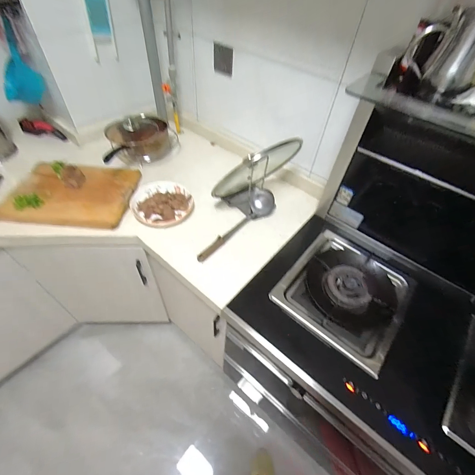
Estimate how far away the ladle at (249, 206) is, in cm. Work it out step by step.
Edge pixels: (197, 256), (274, 201)
True size ≈ 29.9 cm
Apparent size = √((274 − 197)² + (256 − 201)²) = 95 px
Focal length ≈ 260 px
Depth = focal length × true size / apparent size = 260 × 29.9 / 95 = 81.8 cm
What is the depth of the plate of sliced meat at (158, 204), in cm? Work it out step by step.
Edge pixels: (130, 204), (194, 204)
True size ≈ 22.0 cm
Apparent size = 194 − 130 = 64 px
Depth = focal length × true size / apparent size = 260 × 22.0 / 64 = 89.4 cm
